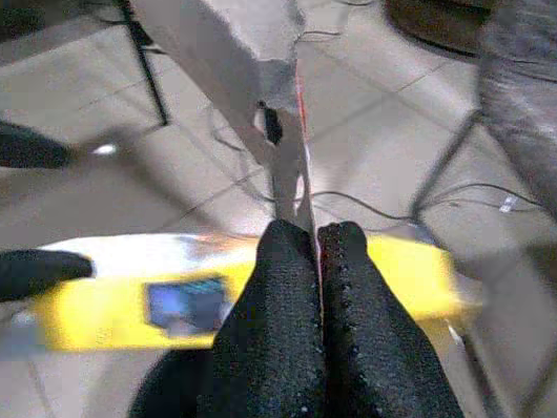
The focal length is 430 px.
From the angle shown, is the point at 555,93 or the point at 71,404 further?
the point at 71,404

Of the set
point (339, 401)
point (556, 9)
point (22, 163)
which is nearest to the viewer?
point (339, 401)

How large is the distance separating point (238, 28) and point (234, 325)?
2.70 inches

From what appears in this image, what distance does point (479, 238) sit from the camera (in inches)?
35.89

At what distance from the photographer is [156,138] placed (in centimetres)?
113.9

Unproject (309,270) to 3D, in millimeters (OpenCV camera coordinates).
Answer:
(6, 11, 76)

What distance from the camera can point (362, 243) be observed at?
0.284 feet

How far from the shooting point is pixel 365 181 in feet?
3.319

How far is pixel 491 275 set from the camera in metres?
0.860

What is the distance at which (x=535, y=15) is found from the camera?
52.8 centimetres

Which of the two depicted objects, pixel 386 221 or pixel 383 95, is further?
pixel 383 95

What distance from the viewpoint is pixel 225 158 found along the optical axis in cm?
107.4

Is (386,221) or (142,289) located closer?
(142,289)

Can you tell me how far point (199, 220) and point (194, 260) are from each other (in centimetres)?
74.4

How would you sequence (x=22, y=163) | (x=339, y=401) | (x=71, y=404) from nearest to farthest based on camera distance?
(x=339, y=401) < (x=22, y=163) < (x=71, y=404)

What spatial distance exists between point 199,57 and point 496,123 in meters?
0.551

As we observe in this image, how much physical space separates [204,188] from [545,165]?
71.7 centimetres

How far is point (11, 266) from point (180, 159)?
90.3cm

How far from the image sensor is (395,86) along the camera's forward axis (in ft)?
3.991

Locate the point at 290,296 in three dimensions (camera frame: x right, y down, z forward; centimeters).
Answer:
(0.2, 1.4, 6.8)

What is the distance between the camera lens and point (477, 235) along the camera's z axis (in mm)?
915

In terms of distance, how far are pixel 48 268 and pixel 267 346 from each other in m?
0.189

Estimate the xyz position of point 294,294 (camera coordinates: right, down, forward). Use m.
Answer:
(0.003, 0.014, 0.069)
